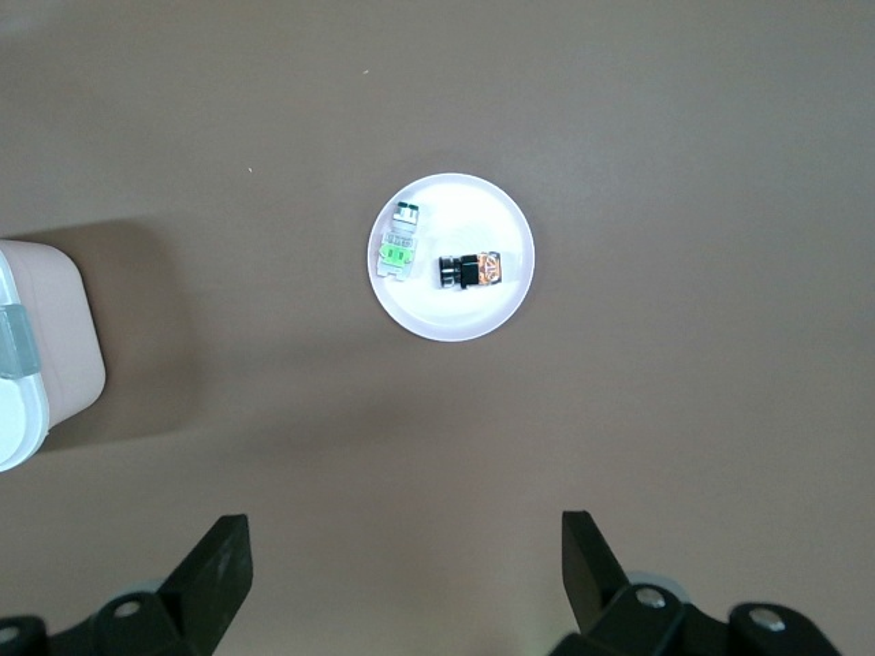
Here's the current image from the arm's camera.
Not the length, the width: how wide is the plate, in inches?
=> 7.2 in
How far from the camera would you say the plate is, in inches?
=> 23.3 in
